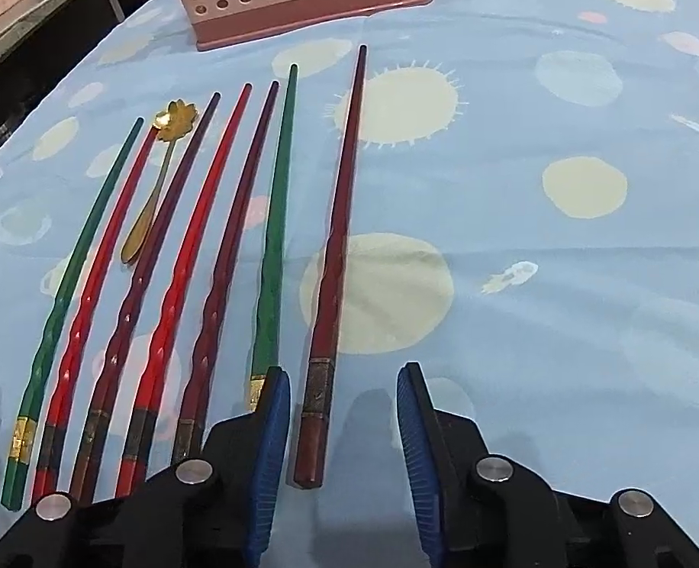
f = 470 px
Please report the distance between the lens and the spot at [193, 218]. (Unit: centimeters) Number only.
20.4
Work out how far the spot at [441, 565] is from the camera's viewpoint. (Unit: centimeters) Number only.
6.6
How far is the spot at [441, 565] to the spot at [610, 166]? (Unit: centimeters) Number only.
17.0
